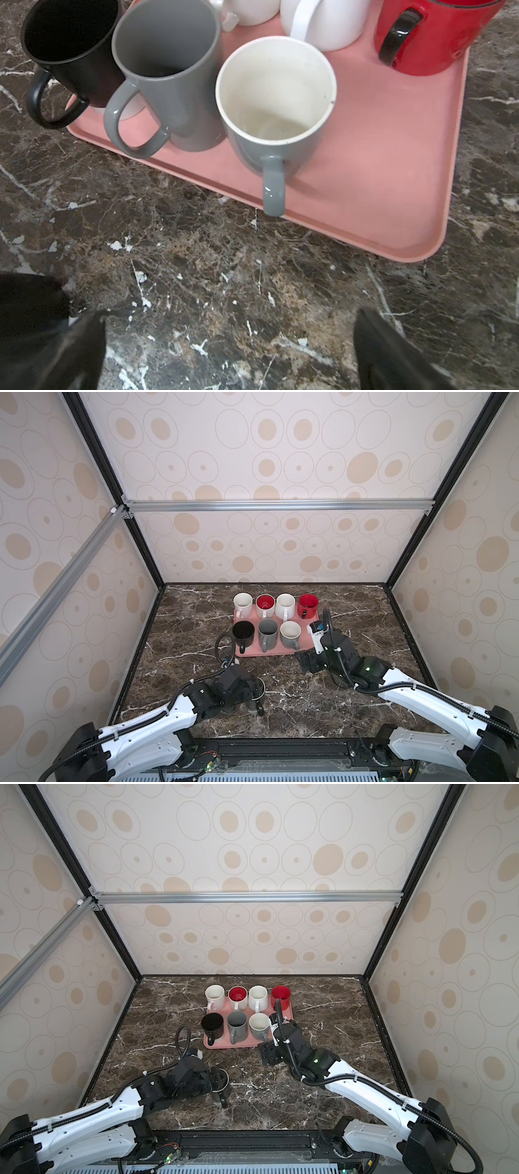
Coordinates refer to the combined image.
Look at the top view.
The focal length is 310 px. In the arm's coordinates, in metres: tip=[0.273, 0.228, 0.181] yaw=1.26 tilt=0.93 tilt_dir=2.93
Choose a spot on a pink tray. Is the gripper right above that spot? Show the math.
Pink tray: pixel (382, 165)
Spot straight below the gripper: (255, 318)
Offset right in the image ≈ 0.120 m
Offset up in the image ≈ 0.115 m
Image right, in the arm's axes = (cos(yaw), sin(yaw)) = (cos(1.26), sin(1.26)) = (0.306, 0.952)
Image up, in the arm's axes = (-sin(yaw), cos(yaw)) = (-0.952, 0.306)
Move = offset right × image right + offset up × image up = 0.120 × (0.306, 0.952) + 0.115 × (-0.952, 0.306) = (-0.073, 0.149) m
New position = tip + move = (0.273, 0.228) + (-0.073, 0.149) = (0.200, 0.377) m
Length of the move = √((-0.073)² + 0.149²) = 0.166 m
Lined up (within 0.02 m)? 0.166 ≥ 0.02, so no
